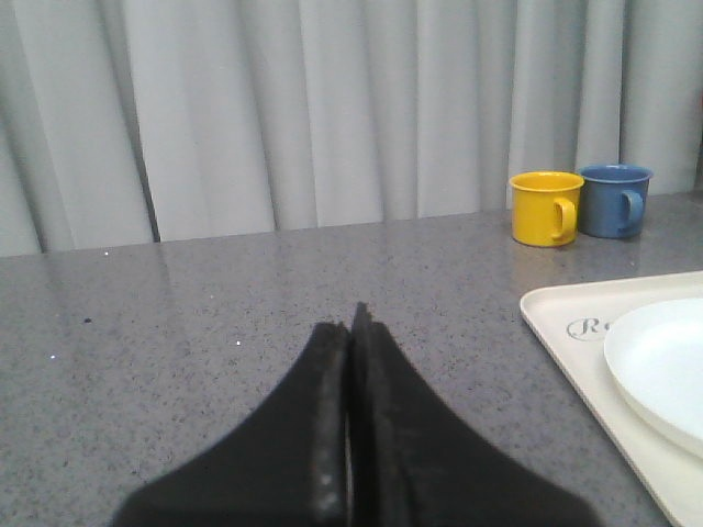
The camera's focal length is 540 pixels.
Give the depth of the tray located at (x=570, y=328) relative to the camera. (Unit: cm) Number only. 43.0
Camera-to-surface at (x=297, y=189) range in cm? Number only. 71.3
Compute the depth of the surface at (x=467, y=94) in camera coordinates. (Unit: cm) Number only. 67.7
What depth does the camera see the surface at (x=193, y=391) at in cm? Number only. 39.6
